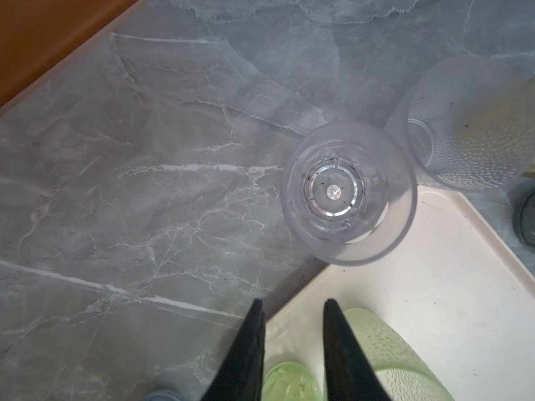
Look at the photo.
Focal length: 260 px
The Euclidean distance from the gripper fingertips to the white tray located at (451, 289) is 21 cm.
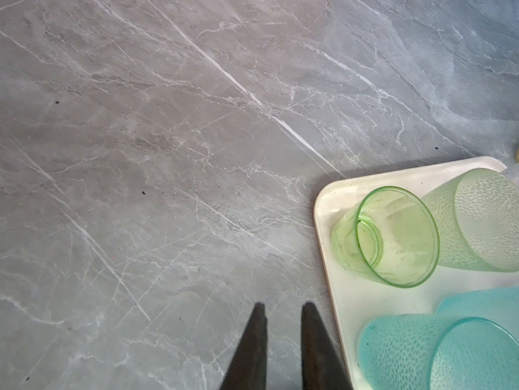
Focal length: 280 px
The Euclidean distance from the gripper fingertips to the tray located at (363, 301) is 21 cm.
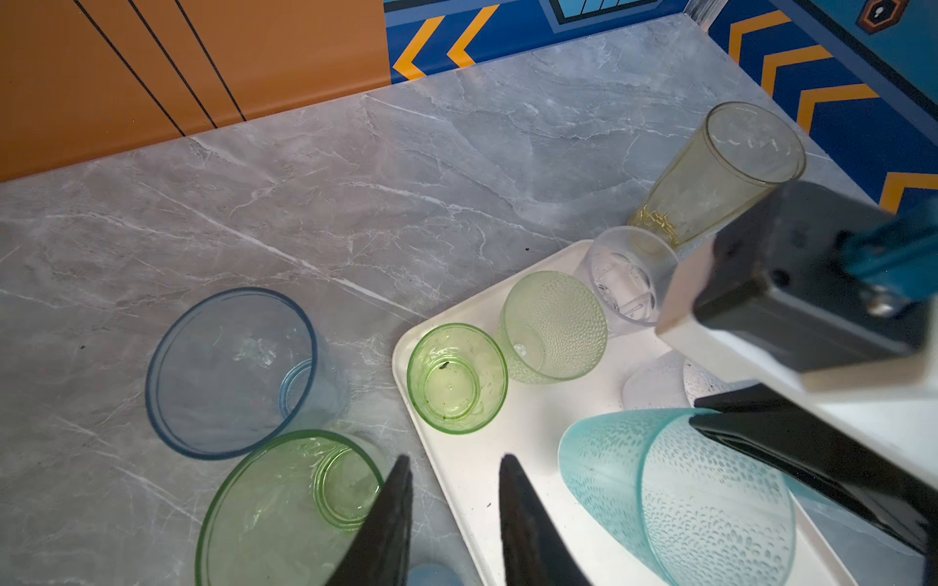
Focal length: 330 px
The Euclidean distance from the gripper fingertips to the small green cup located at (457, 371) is 22 cm.
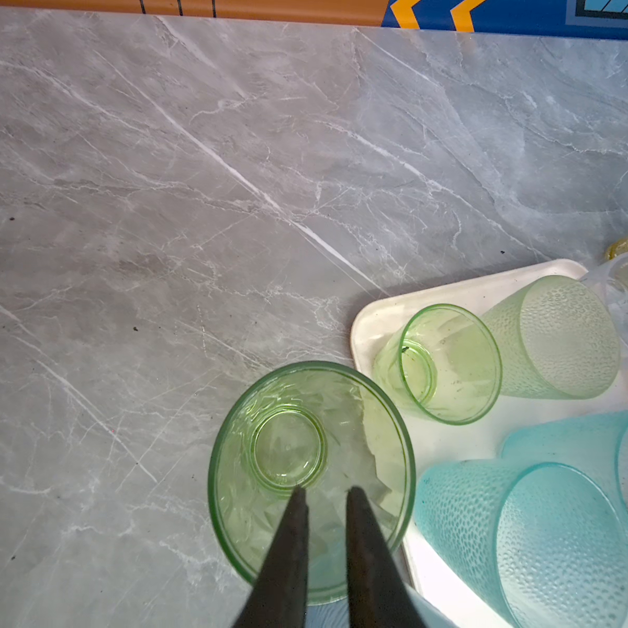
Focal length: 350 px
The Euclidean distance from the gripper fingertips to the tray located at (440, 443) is 23 cm.
